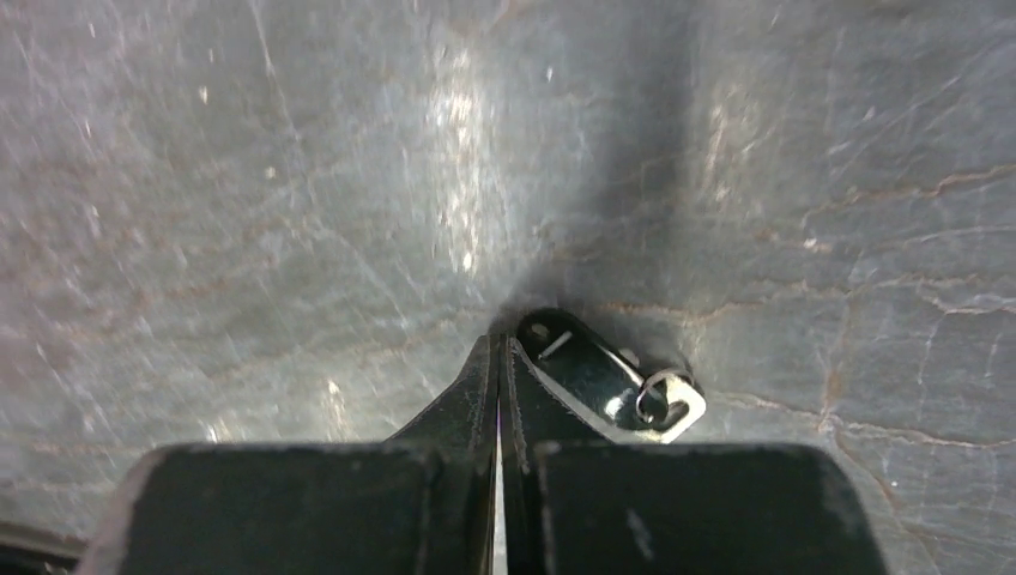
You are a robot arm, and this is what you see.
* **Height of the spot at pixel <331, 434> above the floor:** 0 mm
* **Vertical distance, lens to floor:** 126 mm
